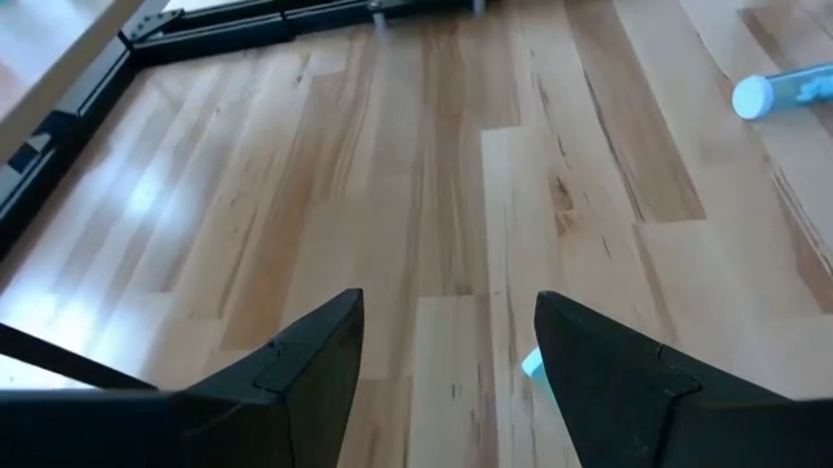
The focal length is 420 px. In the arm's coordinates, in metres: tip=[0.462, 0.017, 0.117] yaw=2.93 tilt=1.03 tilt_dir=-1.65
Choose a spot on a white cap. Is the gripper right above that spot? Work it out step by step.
White cap: pixel (752, 96)
Going straight down, the gripper lands at: (494, 430)
Error right in the image ≈ 0.192 m
Error up in the image ≈ 0.192 m
Image right, in the arm's axes = (cos(yaw), sin(yaw)) = (cos(2.93), sin(2.93)) = (-0.978, 0.210)
Image up, in the arm's axes = (-sin(yaw), cos(yaw)) = (-0.210, -0.978)
Move = error right × image right + error up × image up = 0.192 × (-0.978, 0.210) + 0.192 × (-0.210, -0.978) = (-0.228, -0.147) m
Target = tip + move = (0.462, 0.017) + (-0.228, -0.147) = (0.234, -0.130) m
Distance to move = √((-0.228)² + (-0.147)²) = 0.271 m
Lined up (within 0.02 m)? 0.271 ≥ 0.02, so no
